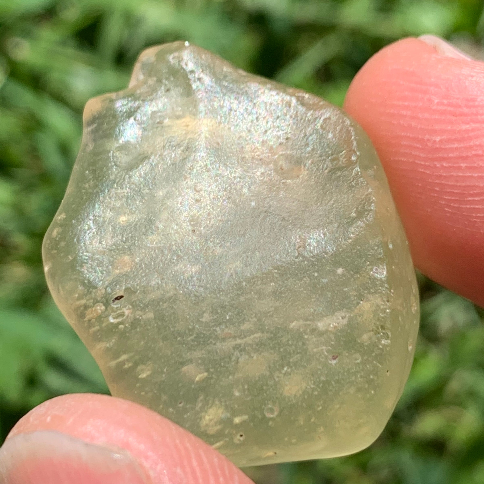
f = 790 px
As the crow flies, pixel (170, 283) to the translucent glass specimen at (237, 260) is 0.005 m.
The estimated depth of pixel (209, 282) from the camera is 0.060 m.
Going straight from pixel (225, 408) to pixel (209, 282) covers 0.009 m.
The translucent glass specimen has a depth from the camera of 0.060 m.
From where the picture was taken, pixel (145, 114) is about 0.064 m away.
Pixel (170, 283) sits 0.060 m from the camera.
